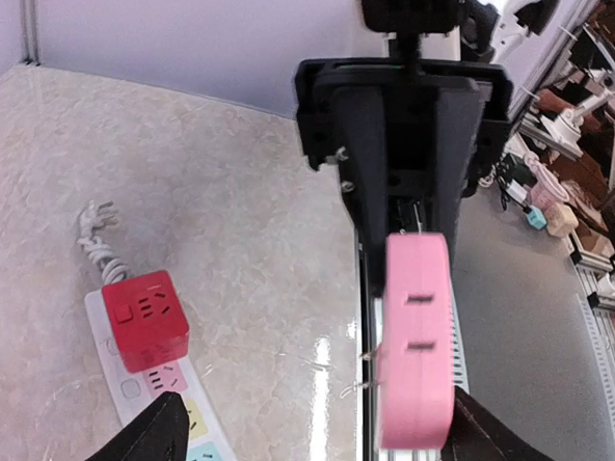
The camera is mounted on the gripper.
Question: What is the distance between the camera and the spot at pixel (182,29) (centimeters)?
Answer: 57.5 centimeters

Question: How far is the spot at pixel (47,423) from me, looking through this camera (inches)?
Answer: 9.4 inches

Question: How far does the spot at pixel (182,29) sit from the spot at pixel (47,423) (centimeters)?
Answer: 63.6 centimeters

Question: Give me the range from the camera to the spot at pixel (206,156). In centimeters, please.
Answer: 51.4 centimeters

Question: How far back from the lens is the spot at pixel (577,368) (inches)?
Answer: 18.4 inches

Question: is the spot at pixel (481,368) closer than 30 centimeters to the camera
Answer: no

